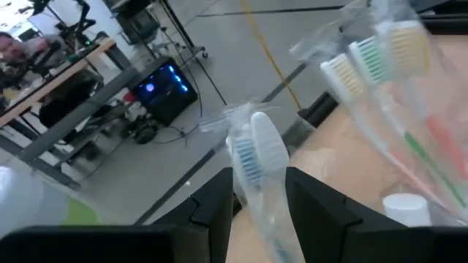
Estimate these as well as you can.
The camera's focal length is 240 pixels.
Right or left: which way to slide the gripper toward the white cap at (x=405, y=205)?
Right
Where's the brush at (x=338, y=70) relative to you, gripper frame, all three ways?
Right 0.044 m, up 0.044 m, forward 0.032 m
In the camera's picture, would you move the gripper up or down to point at the white cap at (x=405, y=205)?
Down
How far ahead of the fingertips is the white cap at (x=405, y=205), measured along the gripper's pointing direction?
0.018 m
